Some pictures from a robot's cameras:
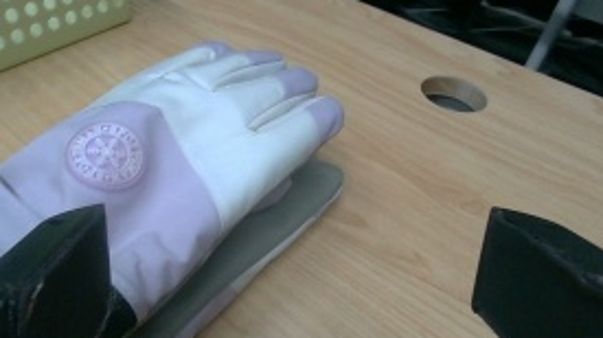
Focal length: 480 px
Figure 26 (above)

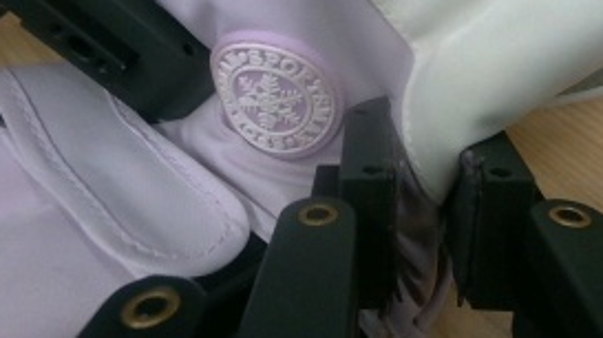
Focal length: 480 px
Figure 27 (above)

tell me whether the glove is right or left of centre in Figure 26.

left

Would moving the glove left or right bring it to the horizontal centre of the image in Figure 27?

left

